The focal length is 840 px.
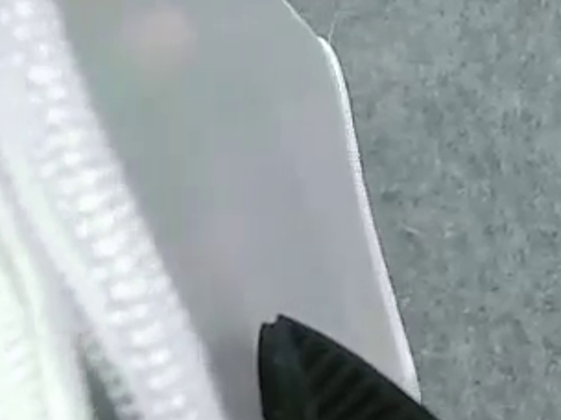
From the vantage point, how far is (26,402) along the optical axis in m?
0.090

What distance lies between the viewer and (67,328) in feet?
0.303

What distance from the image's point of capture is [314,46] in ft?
0.942

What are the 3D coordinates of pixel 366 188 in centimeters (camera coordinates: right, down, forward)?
(3.0, -0.7, 29.1)

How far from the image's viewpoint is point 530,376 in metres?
0.314

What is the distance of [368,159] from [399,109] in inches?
0.89

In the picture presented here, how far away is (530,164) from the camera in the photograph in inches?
12.59

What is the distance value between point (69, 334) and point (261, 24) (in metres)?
0.185

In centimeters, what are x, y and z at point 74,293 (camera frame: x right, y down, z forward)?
(-2.3, 0.9, 9.3)

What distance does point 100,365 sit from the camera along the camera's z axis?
0.093 metres

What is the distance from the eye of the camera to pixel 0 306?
0.298ft

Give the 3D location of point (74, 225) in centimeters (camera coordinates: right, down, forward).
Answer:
(-2.3, 0.2, 9.3)

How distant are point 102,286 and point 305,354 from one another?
0.043m

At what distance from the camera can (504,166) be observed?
31.5 centimetres

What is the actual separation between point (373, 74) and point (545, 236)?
0.307ft

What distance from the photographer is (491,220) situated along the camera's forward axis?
31.1 cm

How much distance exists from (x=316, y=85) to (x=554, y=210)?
111 millimetres
